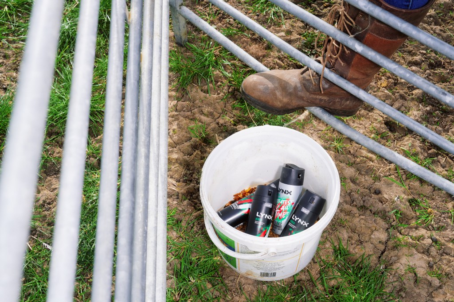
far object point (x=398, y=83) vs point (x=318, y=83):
Point (x=398, y=83)
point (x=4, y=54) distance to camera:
5.1 ft
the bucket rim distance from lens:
3.7 ft
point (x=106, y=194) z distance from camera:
2.8 ft
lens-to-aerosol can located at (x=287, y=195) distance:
4.2 ft
